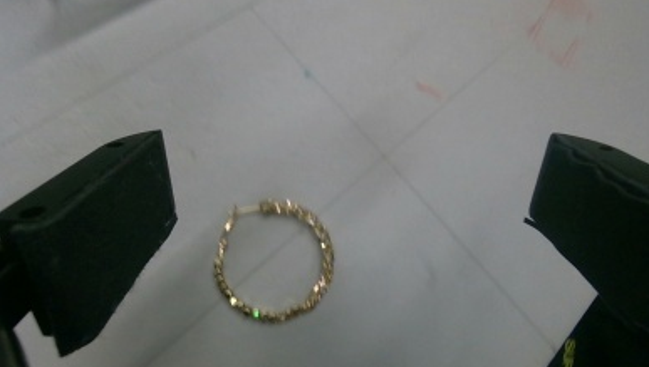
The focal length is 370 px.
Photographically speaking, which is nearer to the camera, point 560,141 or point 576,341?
point 560,141

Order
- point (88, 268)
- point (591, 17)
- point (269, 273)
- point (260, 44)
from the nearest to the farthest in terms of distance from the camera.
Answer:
1. point (88, 268)
2. point (269, 273)
3. point (260, 44)
4. point (591, 17)

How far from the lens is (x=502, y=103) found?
175 mm

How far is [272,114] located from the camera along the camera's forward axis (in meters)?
0.152

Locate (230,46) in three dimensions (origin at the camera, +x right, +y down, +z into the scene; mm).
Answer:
(-41, -60, 157)

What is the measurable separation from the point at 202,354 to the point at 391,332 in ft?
0.225

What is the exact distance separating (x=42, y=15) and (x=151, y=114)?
2.38 inches

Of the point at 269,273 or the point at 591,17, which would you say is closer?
the point at 269,273

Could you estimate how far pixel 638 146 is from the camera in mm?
185

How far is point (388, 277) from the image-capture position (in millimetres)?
143

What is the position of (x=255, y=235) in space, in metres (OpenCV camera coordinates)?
(-0.026, 0.020, 0.138)

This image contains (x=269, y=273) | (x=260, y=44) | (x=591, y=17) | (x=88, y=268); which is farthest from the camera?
(x=591, y=17)

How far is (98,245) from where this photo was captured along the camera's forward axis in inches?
2.56

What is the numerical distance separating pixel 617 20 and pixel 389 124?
162mm

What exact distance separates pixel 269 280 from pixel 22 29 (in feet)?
0.452

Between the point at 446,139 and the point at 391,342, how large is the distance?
8.9 cm

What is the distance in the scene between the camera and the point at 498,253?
0.155m

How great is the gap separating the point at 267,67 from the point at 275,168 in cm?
4.6

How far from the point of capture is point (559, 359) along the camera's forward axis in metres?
0.147

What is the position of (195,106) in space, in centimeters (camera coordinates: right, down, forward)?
(-5.2, -3.1, 14.7)

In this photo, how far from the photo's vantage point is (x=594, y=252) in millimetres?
70

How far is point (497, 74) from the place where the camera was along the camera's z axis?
179 millimetres

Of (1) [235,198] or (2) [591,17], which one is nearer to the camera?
(1) [235,198]
